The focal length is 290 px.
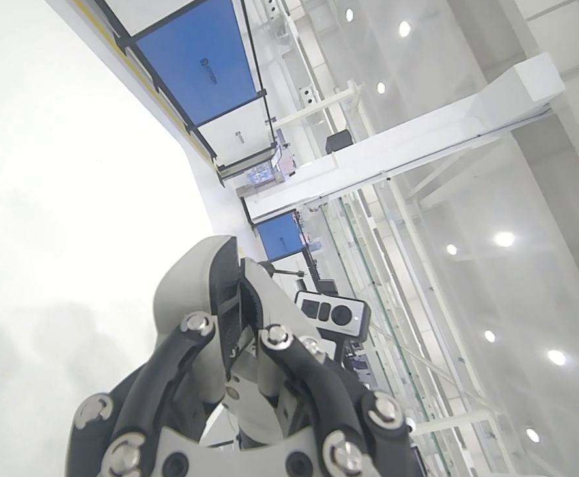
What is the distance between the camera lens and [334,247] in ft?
16.64

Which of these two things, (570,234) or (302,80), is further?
(302,80)

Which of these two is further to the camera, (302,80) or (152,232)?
(302,80)

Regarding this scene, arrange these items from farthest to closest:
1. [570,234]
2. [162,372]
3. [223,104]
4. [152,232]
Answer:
1. [570,234]
2. [223,104]
3. [152,232]
4. [162,372]

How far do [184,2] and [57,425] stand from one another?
203.2cm

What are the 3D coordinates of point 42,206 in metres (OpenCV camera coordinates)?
(-0.207, -0.027, 0.208)

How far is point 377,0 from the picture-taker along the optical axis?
4.22 meters

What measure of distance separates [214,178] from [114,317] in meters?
2.82

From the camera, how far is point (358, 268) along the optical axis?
5132 millimetres

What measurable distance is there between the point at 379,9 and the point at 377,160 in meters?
2.26

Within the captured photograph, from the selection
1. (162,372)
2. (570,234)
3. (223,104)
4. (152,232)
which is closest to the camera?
(162,372)

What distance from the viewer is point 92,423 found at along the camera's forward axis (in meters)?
0.06

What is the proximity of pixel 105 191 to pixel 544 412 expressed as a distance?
520.1 cm

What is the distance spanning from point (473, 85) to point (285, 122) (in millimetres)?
2121

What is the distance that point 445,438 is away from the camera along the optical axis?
4.68 metres

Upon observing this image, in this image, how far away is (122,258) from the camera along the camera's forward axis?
0.973 ft

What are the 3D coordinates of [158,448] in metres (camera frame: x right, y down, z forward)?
(-0.029, 0.046, 0.058)

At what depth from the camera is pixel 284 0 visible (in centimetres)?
472.3

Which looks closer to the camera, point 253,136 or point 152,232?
point 152,232

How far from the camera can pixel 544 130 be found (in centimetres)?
344.0

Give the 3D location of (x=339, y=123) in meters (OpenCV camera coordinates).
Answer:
(0.687, -1.739, 4.712)

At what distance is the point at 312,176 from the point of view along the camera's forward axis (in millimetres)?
3692

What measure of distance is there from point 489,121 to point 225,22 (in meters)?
2.84
